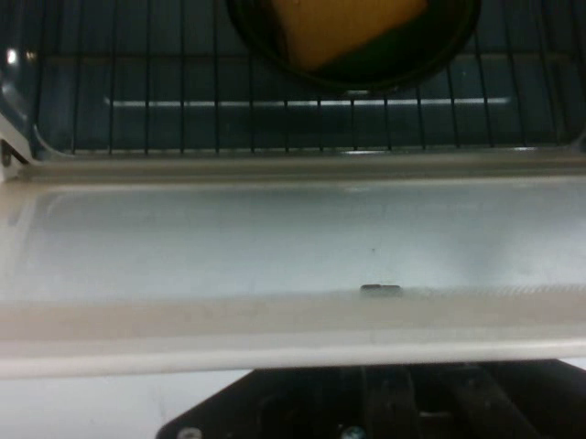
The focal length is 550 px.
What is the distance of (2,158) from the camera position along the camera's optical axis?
1.084 feet

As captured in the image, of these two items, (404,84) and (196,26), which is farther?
(196,26)

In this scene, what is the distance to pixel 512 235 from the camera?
399 mm

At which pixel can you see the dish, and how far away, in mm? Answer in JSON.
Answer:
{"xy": [366, 69], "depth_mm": 353}

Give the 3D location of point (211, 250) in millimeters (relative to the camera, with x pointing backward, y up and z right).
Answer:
(-385, -22, -57)

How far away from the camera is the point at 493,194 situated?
40.7 centimetres

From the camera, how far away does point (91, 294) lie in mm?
371

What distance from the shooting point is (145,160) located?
36.4 centimetres

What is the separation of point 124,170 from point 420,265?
0.698 feet

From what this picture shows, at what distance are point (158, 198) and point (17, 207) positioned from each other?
93 millimetres

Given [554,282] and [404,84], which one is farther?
[554,282]

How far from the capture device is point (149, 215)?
1.268ft

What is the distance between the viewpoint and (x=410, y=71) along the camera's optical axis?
339 mm

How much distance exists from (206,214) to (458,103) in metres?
0.198

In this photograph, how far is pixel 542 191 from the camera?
16.11 inches

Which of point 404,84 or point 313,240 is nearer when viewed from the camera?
point 404,84

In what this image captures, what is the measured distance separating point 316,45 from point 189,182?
0.127 m

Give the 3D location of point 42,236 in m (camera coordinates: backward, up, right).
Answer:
(-0.377, -0.012, -0.169)
